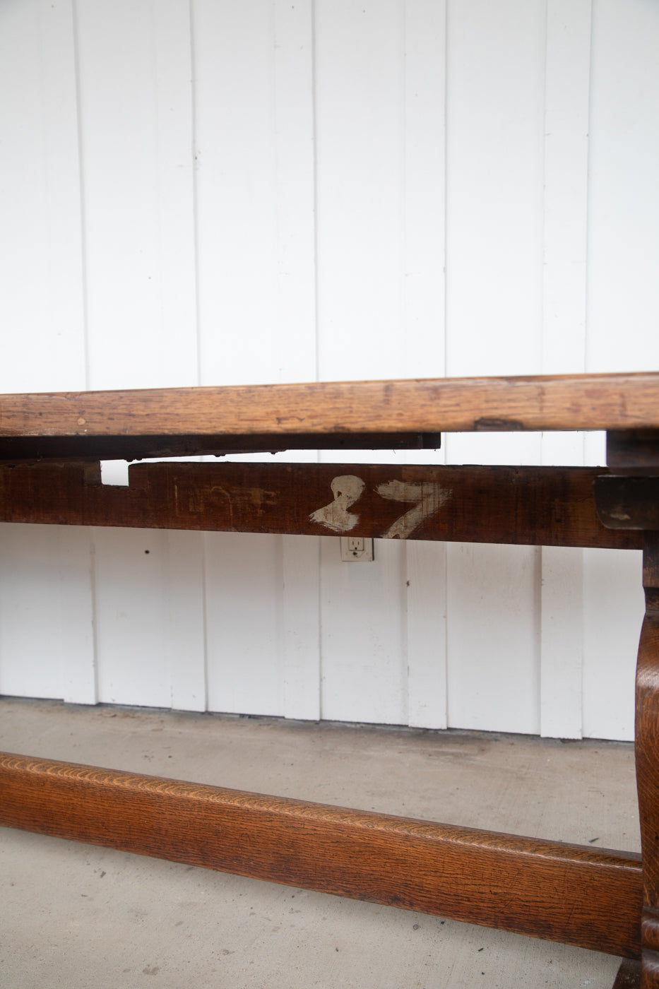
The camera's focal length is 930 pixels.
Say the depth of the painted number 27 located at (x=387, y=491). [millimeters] 1269 mm
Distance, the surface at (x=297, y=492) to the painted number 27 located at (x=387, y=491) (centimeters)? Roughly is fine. 13 cm
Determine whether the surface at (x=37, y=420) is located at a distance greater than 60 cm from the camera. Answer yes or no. Yes
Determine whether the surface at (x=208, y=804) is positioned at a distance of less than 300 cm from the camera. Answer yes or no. Yes
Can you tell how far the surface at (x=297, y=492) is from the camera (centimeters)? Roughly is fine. 131 cm
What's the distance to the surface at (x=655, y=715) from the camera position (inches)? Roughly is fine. 40 in
